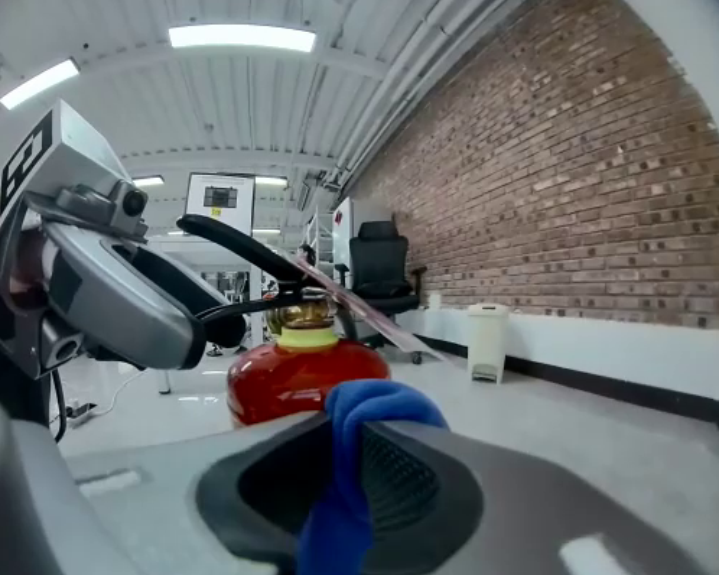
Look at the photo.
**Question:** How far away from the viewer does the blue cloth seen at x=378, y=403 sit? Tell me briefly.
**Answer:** 0.09 meters or so.

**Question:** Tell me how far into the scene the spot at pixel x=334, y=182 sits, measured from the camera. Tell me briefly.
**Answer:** 3.69 meters.

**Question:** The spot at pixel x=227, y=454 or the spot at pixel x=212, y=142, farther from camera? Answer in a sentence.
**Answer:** It would be the spot at pixel x=212, y=142.

